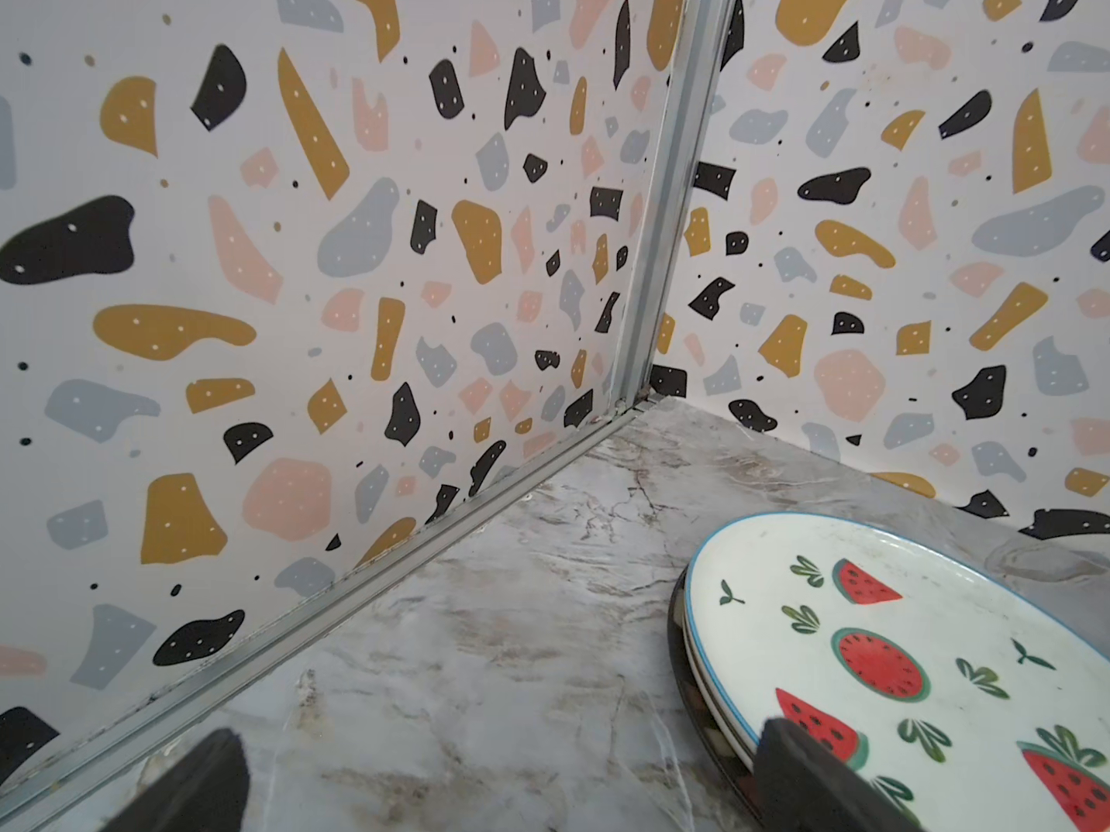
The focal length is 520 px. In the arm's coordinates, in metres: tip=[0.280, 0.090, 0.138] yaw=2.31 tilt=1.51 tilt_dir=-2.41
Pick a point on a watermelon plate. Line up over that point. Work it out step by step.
Watermelon plate: at (972, 657)
Spot straight below the gripper: below the image
Offset right in the image ~ 0.249 m
Offset up in the image ~ 0.121 m
Image right, in the arm's axes = (cos(yaw), sin(yaw)) = (cos(2.31), sin(2.31)) = (-0.674, 0.739)
Image up, in the arm's axes = (-sin(yaw), cos(yaw)) = (-0.739, -0.674)
Move = offset right * image right + offset up * image up = 0.249 * (-0.674, 0.739) + 0.121 * (-0.739, -0.674) = (-0.257, 0.102) m
Goal = tip + move = (0.280, 0.090) + (-0.257, 0.102) = (0.023, 0.192) m
Length of the move = sqrt((-0.257)**2 + 0.102**2) = 0.277 m
Already lined up (within 0.02 m)? 0.277 >= 0.02, so no
